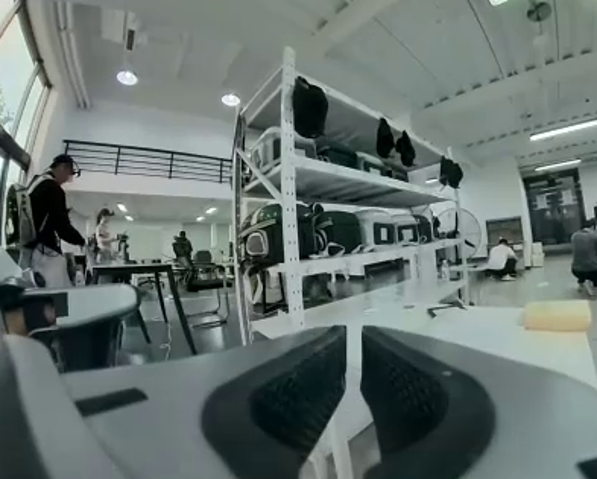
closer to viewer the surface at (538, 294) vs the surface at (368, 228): The surface at (368, 228)
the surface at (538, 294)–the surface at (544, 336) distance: 3.26 meters
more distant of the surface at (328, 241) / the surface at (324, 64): The surface at (324, 64)
